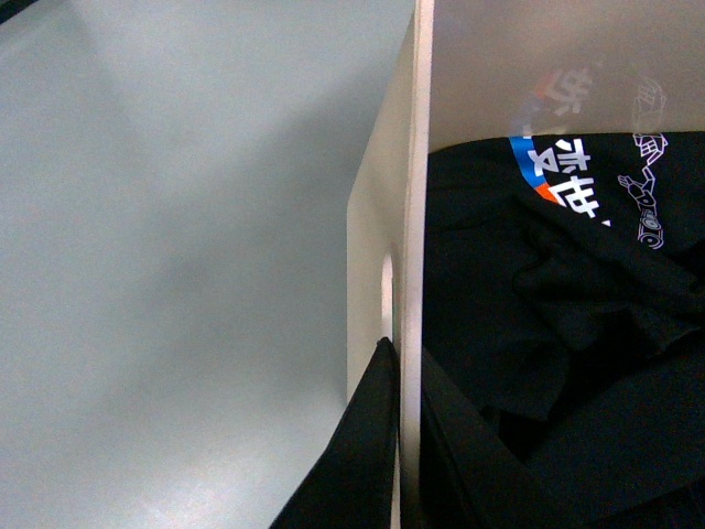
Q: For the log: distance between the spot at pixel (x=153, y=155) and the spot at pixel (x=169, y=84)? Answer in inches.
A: roughly 2.4 in
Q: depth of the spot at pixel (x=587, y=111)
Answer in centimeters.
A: roughly 24.4 cm
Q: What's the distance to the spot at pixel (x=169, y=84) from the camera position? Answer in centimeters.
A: roughly 35.0 cm
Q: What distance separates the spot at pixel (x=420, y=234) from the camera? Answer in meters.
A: roughly 0.079 m
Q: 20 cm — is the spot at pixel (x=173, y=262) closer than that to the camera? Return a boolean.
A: false
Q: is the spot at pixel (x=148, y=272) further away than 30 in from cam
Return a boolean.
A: false
